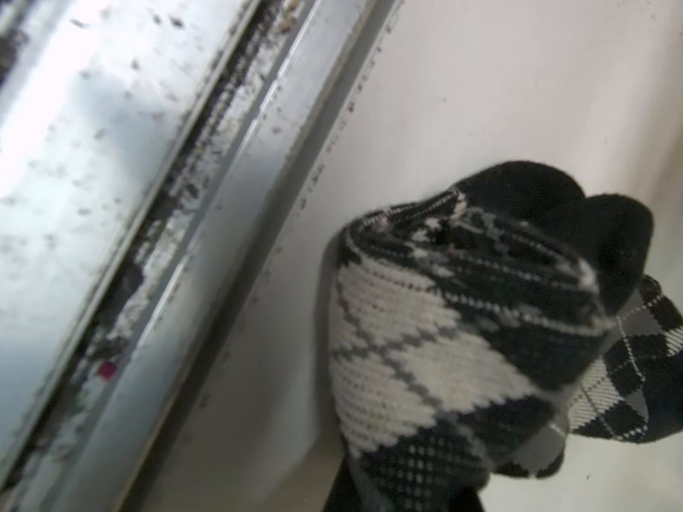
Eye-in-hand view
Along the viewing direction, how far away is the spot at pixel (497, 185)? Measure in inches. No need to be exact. Close to 4 in.
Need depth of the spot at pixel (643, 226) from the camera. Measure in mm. Approximately 84 mm.
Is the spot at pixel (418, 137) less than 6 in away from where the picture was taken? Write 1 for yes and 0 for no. 1
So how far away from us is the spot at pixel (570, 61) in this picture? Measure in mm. I'd estimate 104 mm.
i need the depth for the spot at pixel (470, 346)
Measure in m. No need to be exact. I'd estimate 0.06 m.
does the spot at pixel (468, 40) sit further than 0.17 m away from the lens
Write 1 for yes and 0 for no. 0
